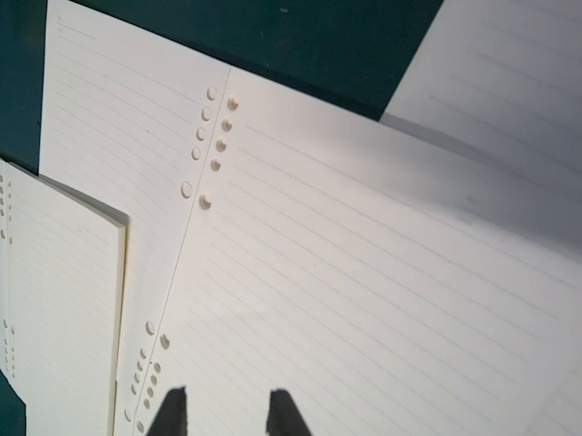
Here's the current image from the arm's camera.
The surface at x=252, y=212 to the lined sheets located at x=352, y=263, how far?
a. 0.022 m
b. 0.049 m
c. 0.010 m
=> b
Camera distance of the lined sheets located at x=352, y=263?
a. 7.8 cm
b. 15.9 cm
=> b
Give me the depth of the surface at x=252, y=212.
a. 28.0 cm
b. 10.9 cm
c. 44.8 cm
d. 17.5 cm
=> d
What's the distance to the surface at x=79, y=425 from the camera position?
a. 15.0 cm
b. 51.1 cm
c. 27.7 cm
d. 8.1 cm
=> c
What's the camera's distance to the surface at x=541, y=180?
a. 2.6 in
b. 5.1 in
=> b
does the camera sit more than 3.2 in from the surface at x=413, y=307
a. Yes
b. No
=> a
